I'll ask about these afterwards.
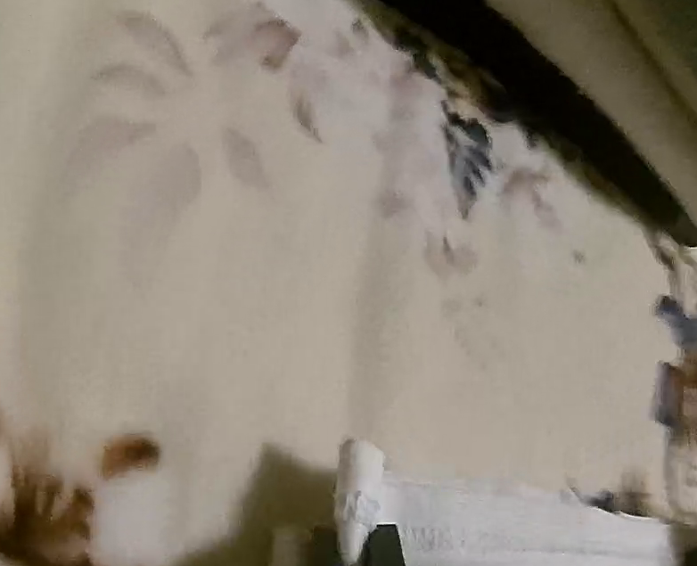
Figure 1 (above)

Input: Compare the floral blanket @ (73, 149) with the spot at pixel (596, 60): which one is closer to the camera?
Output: floral blanket @ (73, 149)
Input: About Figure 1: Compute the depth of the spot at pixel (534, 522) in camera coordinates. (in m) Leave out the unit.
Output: 0.17
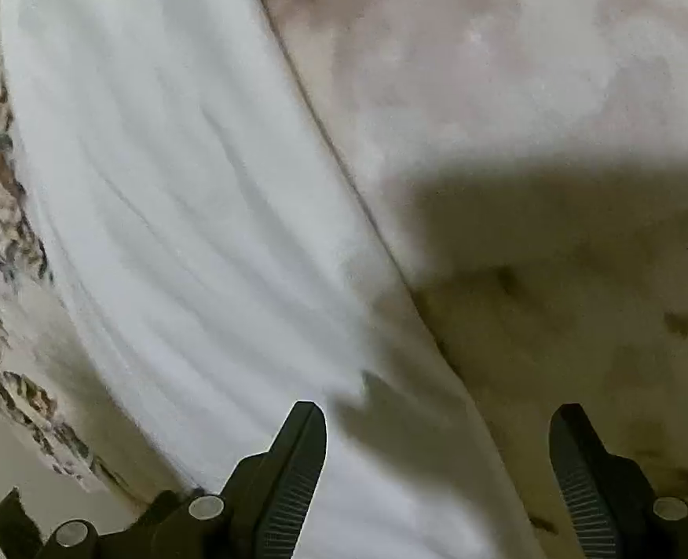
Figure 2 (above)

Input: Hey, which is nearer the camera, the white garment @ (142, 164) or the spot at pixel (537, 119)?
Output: spot at pixel (537, 119)
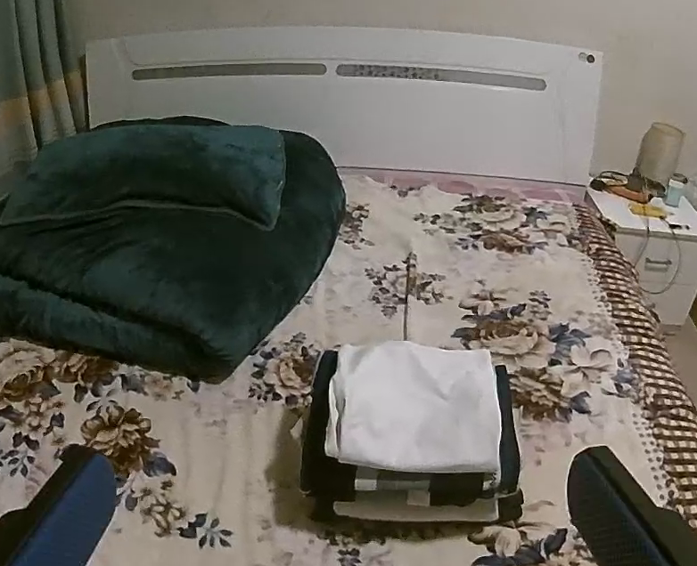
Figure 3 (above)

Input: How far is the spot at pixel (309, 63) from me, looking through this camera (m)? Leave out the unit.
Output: 1.73
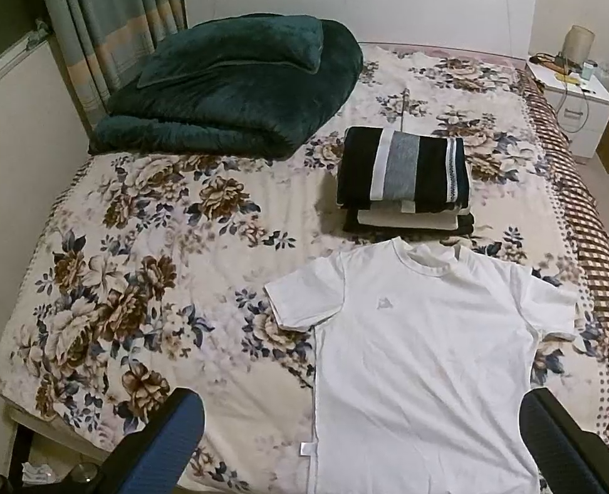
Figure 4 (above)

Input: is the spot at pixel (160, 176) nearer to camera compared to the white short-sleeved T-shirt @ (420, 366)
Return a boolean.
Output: false
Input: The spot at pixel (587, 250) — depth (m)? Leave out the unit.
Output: 0.80
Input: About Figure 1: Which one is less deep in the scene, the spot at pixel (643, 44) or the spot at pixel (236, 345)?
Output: spot at pixel (236, 345)
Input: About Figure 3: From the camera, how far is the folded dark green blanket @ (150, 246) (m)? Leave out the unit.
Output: 1.07
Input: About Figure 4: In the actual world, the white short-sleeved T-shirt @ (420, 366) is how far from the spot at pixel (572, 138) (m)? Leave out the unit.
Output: 1.65
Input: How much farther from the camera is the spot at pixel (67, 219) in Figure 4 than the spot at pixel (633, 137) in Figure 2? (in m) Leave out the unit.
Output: 1.00
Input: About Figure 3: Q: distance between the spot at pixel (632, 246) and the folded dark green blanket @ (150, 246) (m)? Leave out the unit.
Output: 1.45
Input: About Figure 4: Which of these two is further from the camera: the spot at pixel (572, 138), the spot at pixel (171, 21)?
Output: spot at pixel (171, 21)
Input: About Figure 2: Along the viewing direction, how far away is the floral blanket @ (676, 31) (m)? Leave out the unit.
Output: 0.07
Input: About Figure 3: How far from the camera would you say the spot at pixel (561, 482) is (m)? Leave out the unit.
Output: 0.81
